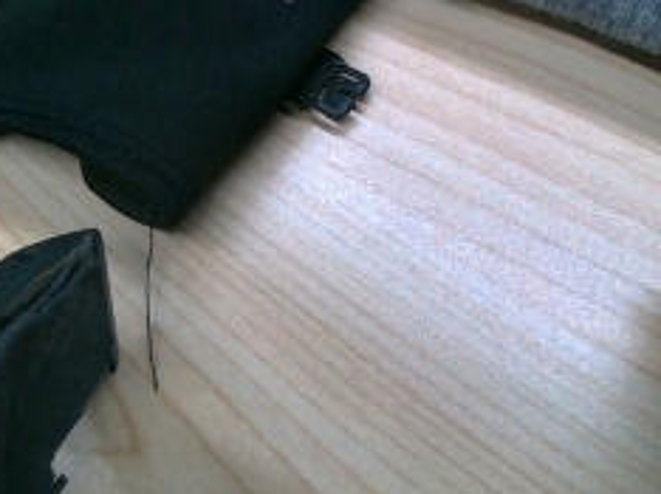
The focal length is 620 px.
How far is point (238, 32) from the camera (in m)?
0.110
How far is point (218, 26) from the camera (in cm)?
10.9
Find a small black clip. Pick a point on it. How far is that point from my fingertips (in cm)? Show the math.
Where the fingertips would meet: at (403, 238), depth ≈ 11.2 cm
Small black clip: at (331, 86), depth ≈ 11.7 cm
Forward = object depth − fingertip depth = 11.7 − 11.2 = 0.5 cm
Right of the fingertips ≈ -1.3 cm
Down from the fingertips ≈ -2.9 cm
Straight-line distance = √(forward² + right² + down²) = √(0.5² + (-1.3)² + (-2.9)²) = 3.2 cm
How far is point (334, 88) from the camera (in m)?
0.116
